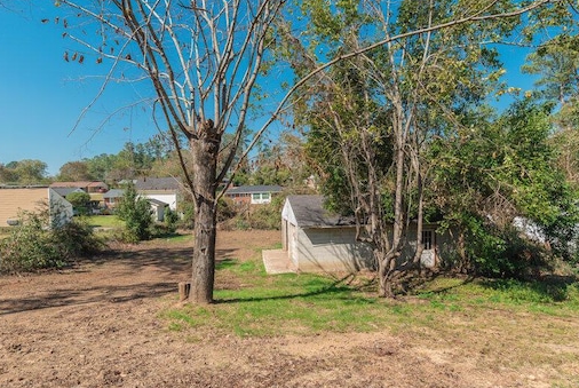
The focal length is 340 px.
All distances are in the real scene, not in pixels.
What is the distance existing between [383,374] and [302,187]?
65.5 ft

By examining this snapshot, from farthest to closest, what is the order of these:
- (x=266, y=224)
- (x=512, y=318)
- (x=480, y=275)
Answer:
(x=266, y=224) → (x=480, y=275) → (x=512, y=318)

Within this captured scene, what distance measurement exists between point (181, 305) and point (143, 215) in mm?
16111

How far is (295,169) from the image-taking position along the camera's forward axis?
1416 centimetres

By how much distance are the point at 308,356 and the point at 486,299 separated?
6.70m

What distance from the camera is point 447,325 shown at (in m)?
6.73

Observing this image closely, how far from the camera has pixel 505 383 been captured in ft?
14.0

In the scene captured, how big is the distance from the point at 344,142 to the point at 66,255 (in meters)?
12.8

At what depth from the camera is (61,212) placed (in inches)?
597

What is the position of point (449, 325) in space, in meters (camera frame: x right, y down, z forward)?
(3.16, 2.62, 6.74)

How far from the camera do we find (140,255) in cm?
1654

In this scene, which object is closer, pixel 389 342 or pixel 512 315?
pixel 389 342

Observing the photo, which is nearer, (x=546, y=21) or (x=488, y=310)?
(x=546, y=21)

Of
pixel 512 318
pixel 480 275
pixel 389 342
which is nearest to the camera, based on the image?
pixel 389 342

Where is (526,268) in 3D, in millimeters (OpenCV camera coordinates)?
(7790, 2462, 11288)

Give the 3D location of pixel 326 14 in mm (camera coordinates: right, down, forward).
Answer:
(887, -4346, 8377)

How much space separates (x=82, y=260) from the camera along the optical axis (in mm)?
14921

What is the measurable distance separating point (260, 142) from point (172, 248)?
44.0 feet

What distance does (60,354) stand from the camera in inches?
191

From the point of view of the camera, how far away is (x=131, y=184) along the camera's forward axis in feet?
71.5

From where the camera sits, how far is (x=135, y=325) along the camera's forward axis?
6.19 metres

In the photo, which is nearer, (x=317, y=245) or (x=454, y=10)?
(x=454, y=10)

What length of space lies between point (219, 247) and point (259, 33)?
14022mm
